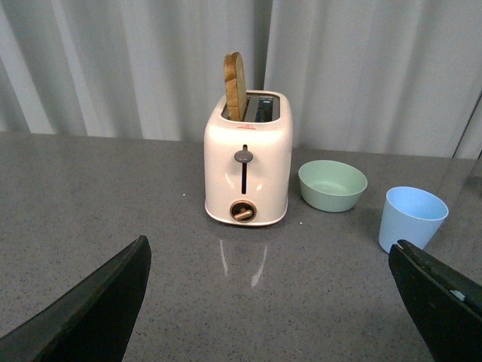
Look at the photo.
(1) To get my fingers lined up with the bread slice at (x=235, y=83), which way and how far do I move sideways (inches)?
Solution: 0.6 inches left
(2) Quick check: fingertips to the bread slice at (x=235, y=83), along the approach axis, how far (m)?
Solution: 0.366 metres
